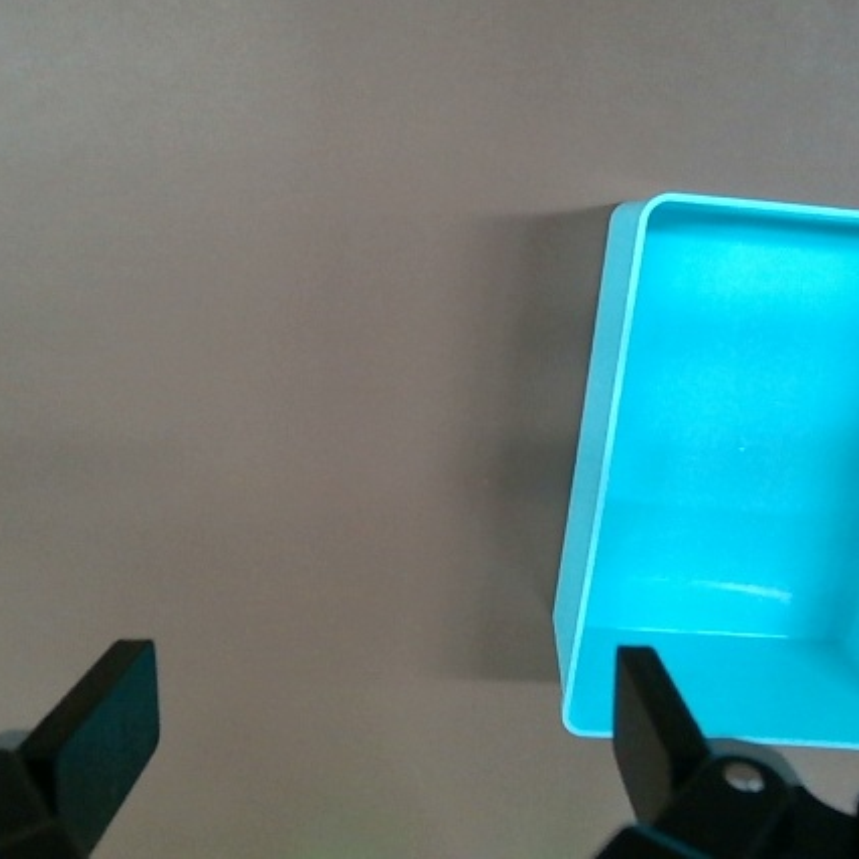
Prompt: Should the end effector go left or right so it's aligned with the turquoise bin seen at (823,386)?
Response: right

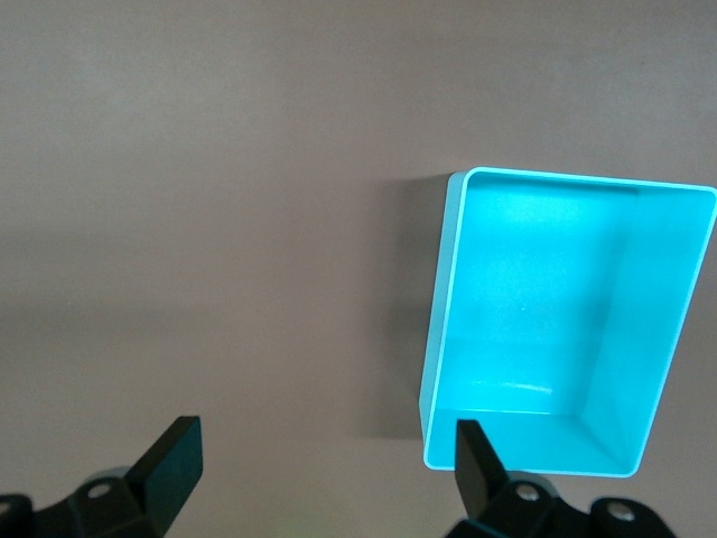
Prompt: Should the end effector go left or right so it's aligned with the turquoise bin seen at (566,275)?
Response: right

